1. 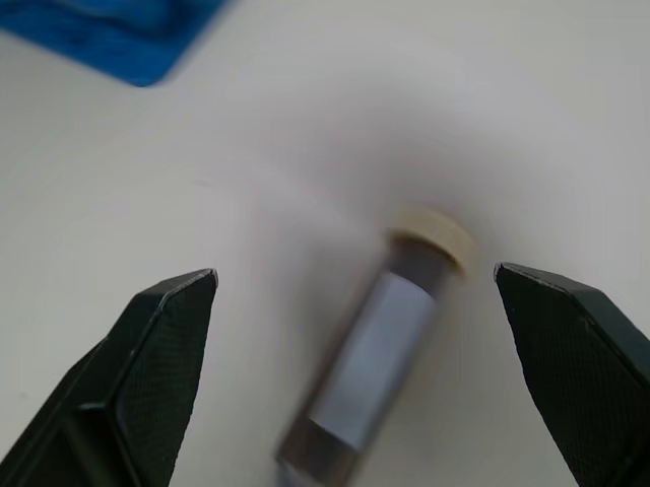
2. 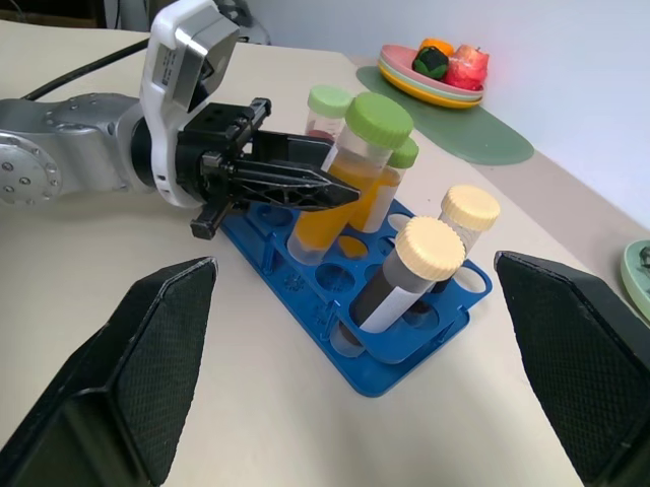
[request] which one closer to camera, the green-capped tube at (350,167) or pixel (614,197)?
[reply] The green-capped tube at (350,167) sits closer.
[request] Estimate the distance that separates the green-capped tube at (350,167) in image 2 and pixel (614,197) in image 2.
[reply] Around 21.7 inches.
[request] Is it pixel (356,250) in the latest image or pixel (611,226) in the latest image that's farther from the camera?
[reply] Looks like pixel (611,226) in the latest image.
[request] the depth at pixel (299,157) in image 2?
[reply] Depth: 11.5 inches.
